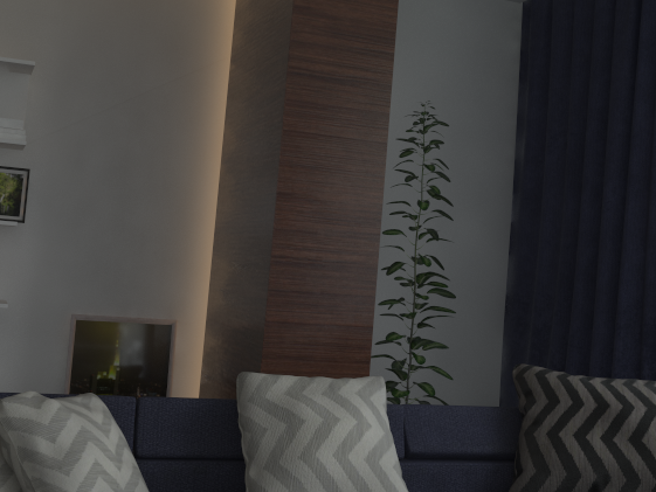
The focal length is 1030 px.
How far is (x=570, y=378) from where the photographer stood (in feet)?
11.0

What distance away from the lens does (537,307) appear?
5.23 m

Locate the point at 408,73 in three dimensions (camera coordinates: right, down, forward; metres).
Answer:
(0.43, -0.91, 5.40)

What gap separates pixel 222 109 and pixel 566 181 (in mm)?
1755

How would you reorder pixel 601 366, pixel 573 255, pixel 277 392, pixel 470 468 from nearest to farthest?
pixel 277 392 < pixel 470 468 < pixel 601 366 < pixel 573 255

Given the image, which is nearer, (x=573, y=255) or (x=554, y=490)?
(x=554, y=490)

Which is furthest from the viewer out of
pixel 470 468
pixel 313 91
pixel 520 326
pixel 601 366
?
pixel 520 326

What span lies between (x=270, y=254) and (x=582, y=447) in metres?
1.48

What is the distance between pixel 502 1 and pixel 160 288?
7.87ft

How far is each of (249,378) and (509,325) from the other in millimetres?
2765

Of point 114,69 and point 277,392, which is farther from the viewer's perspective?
point 114,69

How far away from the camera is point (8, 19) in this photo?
4865 millimetres

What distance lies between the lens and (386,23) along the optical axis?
4234mm

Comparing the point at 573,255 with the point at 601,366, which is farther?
the point at 573,255

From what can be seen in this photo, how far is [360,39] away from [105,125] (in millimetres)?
1484

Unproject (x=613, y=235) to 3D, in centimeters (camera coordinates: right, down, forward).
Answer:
(130, -5, 466)

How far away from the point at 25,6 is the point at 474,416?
2.97 m

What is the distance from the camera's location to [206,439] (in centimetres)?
301

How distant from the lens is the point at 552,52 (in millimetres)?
5249

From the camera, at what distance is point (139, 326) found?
507 centimetres

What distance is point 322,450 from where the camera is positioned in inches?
113

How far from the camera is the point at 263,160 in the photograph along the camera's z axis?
4.31 metres

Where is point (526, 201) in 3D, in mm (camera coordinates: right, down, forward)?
(1051, -235, 5417)
